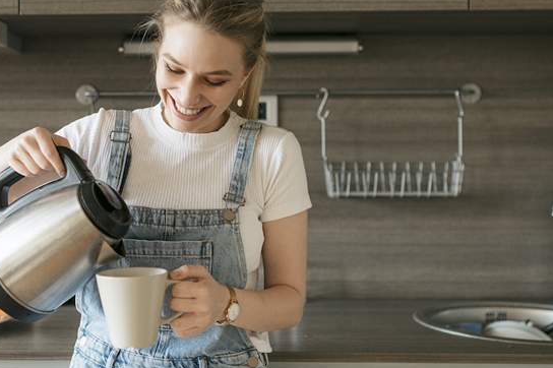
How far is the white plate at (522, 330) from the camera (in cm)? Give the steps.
Edges: (483, 333), (551, 337)
Real size ≈ 15.4 cm
Size in pixels = sqrt((551 - 483)^2 + (337 - 333)^2) = 68 px
Focal length ≈ 780 px
Depth = focal length * real size / size in pixels = 780 * 15.4 / 68 = 176.6 cm
